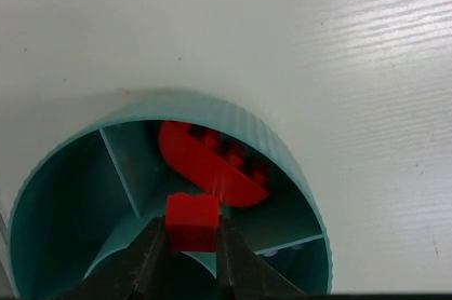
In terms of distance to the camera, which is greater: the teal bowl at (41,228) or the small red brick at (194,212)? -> The teal bowl.
